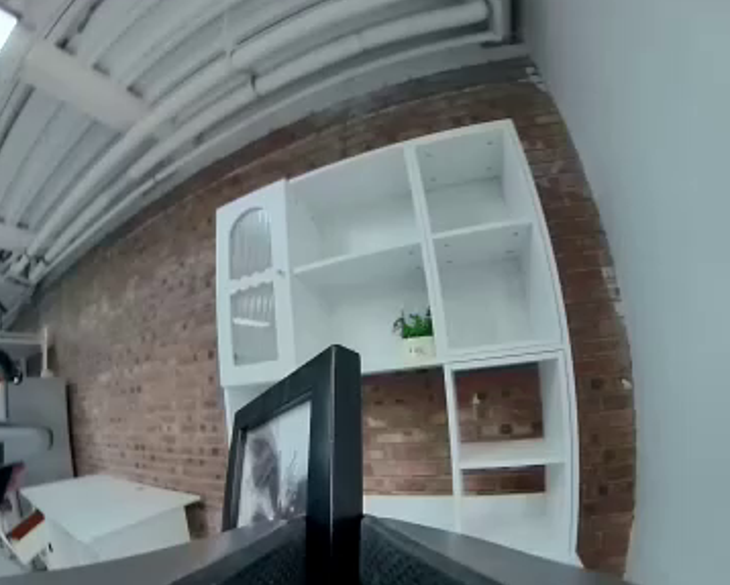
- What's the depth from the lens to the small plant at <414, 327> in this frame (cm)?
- Roughly 92.0 centimetres from the viewpoint.
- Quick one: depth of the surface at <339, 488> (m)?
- The camera is 0.095 metres from the surface at <339, 488>.
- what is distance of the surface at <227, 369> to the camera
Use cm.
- Looks like 92.0 centimetres.
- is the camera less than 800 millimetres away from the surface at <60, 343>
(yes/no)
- no
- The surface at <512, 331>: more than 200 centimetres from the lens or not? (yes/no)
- no
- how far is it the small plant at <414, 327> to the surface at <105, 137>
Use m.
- About 2.165 metres, straight-line.
